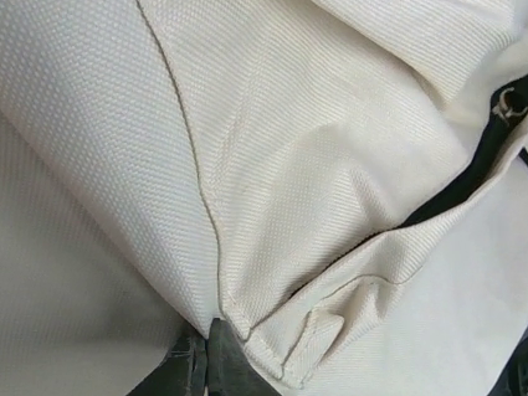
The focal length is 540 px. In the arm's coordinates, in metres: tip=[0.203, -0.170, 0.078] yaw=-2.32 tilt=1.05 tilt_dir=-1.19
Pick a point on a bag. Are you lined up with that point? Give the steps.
Bag: pixel (75, 158)
Where the gripper would land if lowered straight down: (92, 310)
Gap right in the picture ≈ -0.041 m
Gap up in the picture ≈ 0.041 m
Picture right, in the arm's axes = (cos(yaw), sin(yaw)) = (cos(-2.32), sin(-2.32)) = (-0.681, -0.732)
Picture up, in the arm's axes = (-sin(yaw), cos(yaw)) = (0.732, -0.681)
Move = gap right × picture right + gap up × picture up = -0.041 × (-0.681, -0.732) + 0.041 × (0.732, -0.681) = (0.058, 0.002) m
Goal = tip + move = (0.203, -0.170) + (0.058, 0.002) = (0.261, -0.168) m
Length of the move = √(0.058² + 0.002²) = 0.058 m
Lined up (within 0.02 m)? 0.058 ≥ 0.02, so no
